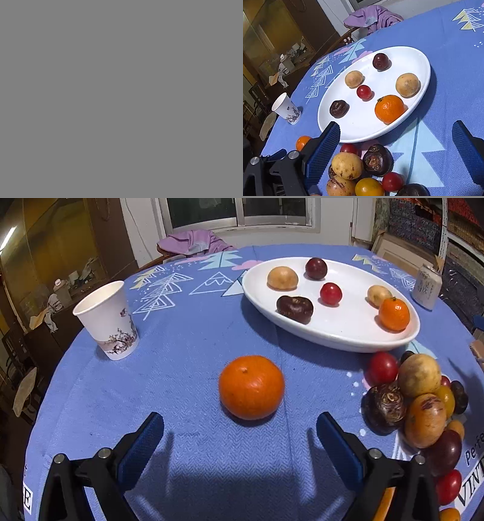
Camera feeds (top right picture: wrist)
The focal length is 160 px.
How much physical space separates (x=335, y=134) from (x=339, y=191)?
0.12 metres

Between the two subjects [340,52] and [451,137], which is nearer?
[451,137]

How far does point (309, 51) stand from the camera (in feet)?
4.57

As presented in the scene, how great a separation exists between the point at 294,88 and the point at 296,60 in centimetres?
28.5

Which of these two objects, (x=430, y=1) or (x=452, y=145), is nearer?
(x=452, y=145)

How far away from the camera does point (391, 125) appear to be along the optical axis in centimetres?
20.7

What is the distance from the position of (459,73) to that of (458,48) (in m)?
0.08

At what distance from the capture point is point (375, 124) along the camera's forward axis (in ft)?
0.88

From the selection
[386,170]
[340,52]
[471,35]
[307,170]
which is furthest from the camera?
[340,52]

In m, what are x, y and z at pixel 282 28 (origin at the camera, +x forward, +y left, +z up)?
(1.212, 0.803, 0.604)

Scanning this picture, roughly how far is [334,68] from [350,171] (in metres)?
0.44

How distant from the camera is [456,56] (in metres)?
0.27

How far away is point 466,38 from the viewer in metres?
0.28

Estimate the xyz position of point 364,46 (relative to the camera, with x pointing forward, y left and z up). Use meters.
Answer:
(0.541, 0.000, 0.184)

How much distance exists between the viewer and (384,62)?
34.8 centimetres

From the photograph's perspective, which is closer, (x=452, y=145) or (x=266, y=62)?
(x=452, y=145)

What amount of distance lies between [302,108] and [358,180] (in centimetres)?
36.5

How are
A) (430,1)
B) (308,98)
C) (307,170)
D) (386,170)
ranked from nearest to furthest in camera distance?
(307,170) < (386,170) < (308,98) < (430,1)

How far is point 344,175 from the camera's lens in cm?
18.7

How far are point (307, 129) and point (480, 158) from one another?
407 millimetres

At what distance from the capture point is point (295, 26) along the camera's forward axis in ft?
3.64

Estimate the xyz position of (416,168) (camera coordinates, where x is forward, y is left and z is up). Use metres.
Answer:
(0.184, -0.065, -0.096)

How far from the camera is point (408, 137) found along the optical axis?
8.78 inches
